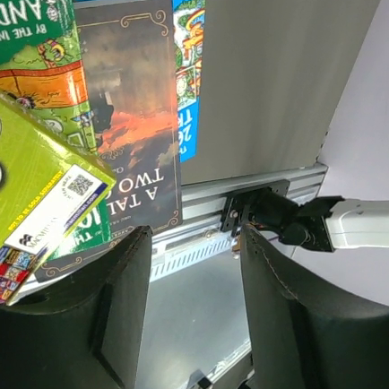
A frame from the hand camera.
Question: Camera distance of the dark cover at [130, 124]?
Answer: about 269 mm

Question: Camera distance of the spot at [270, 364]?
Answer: about 90 mm

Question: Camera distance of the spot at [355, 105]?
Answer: about 776 mm

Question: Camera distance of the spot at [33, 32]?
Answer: about 181 mm

